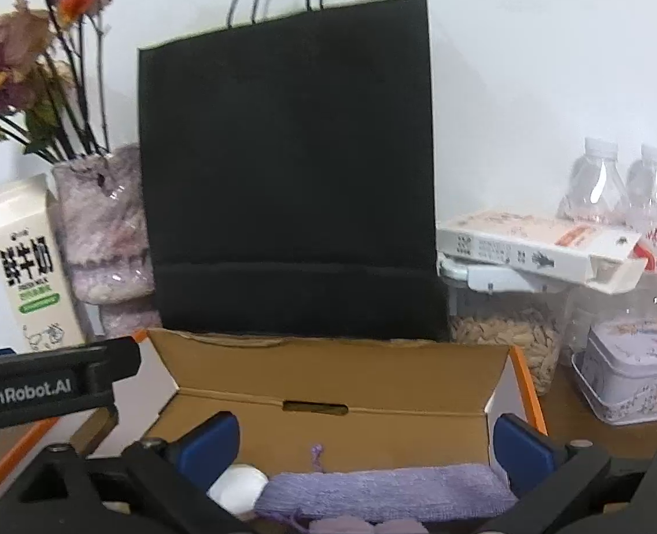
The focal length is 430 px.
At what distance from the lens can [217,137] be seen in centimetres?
32.4

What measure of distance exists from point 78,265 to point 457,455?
1.261 feet

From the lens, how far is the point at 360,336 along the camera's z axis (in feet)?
1.109

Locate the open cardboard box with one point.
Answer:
(332, 379)

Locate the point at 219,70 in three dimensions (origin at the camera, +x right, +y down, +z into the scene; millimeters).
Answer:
(-88, -156, 308)

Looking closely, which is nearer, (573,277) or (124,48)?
(573,277)

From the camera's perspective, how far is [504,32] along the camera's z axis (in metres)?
0.334

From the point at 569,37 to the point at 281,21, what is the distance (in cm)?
26.2

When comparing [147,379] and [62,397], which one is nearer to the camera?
[62,397]

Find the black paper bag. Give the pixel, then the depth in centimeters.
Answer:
[288,176], 31.8 centimeters

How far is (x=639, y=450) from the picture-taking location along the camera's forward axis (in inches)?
9.75

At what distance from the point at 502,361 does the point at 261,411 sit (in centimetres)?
20.7

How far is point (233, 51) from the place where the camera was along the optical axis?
0.300 m

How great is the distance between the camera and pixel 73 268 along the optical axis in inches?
14.97

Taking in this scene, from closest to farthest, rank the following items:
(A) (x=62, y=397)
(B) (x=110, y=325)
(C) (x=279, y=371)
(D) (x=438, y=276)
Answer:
(A) (x=62, y=397) < (D) (x=438, y=276) < (C) (x=279, y=371) < (B) (x=110, y=325)

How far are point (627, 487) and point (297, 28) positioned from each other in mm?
321

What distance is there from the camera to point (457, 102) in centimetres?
36.9

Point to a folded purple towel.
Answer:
(383, 492)

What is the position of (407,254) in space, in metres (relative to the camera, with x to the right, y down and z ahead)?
(0.057, -0.010, 0.307)

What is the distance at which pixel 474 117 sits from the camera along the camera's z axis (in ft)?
1.215
